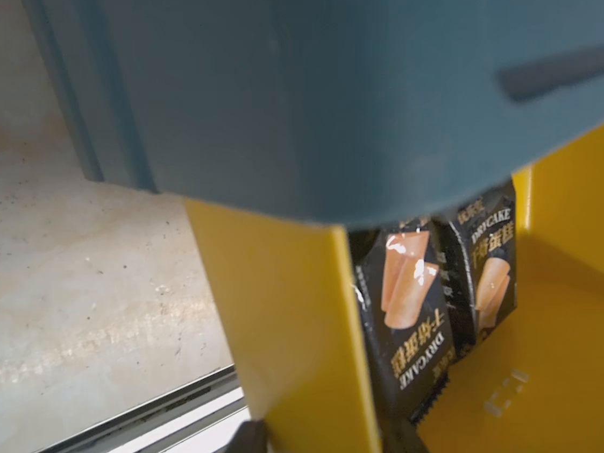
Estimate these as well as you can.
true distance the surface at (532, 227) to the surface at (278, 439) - 0.17 meters.
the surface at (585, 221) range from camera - 0.17 meters.
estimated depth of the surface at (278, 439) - 0.09 meters.
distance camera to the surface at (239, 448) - 0.08 meters.
